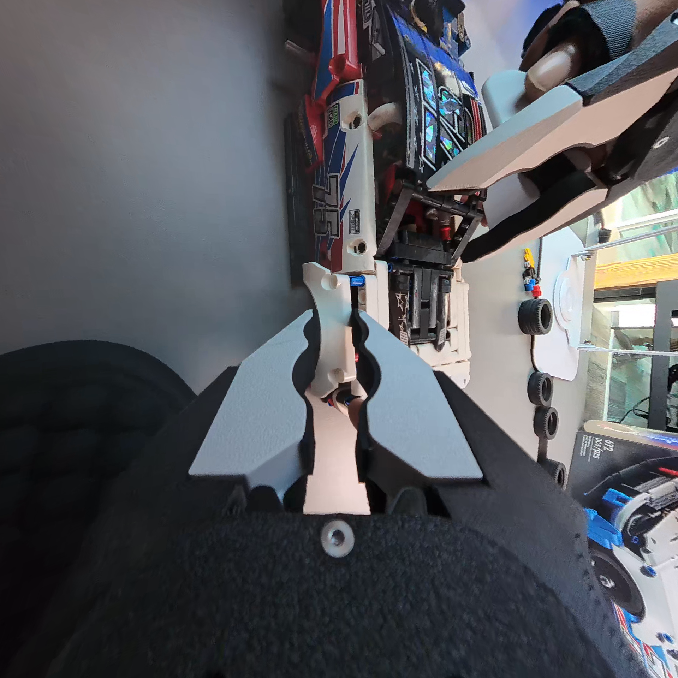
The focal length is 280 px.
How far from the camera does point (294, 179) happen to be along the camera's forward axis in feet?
0.54

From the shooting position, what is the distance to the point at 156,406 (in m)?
0.12

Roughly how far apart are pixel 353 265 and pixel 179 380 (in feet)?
0.34

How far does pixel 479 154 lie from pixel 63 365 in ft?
0.64

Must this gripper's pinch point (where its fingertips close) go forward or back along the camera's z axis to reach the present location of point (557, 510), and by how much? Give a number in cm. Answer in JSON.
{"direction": "back", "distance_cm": 9.5}

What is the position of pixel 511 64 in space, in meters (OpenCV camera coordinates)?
(0.200, -0.319, 0.330)

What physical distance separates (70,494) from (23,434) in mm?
27

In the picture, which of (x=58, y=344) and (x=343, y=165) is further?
(x=343, y=165)

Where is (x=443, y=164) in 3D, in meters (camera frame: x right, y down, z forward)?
(0.054, -0.090, 0.147)

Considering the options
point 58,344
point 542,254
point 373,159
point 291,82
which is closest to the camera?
point 58,344

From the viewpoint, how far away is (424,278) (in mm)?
169

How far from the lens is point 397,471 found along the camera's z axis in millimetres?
68

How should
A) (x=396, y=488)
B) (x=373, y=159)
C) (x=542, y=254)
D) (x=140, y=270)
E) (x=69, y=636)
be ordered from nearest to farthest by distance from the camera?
(x=69, y=636) < (x=396, y=488) < (x=140, y=270) < (x=373, y=159) < (x=542, y=254)

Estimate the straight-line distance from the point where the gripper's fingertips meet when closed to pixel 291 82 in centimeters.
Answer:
14.7

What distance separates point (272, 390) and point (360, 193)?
0.11 metres

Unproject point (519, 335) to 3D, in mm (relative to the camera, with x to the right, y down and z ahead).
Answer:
(222, -4, 349)

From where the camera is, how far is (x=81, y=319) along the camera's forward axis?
12.0cm

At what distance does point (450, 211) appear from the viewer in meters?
0.16

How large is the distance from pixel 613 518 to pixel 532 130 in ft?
1.68

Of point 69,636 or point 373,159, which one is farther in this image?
point 373,159

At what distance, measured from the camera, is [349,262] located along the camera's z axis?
0.15m

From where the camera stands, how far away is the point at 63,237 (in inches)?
4.59

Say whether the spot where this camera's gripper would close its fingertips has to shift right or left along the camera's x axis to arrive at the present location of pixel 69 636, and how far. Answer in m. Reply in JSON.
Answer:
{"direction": "left", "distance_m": 0.040}

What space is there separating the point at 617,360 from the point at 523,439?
389.5cm

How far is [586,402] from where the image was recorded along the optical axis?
105.28 inches

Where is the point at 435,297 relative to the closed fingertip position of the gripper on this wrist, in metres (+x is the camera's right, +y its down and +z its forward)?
(0.059, -0.011, 0.022)

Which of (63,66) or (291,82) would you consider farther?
(291,82)
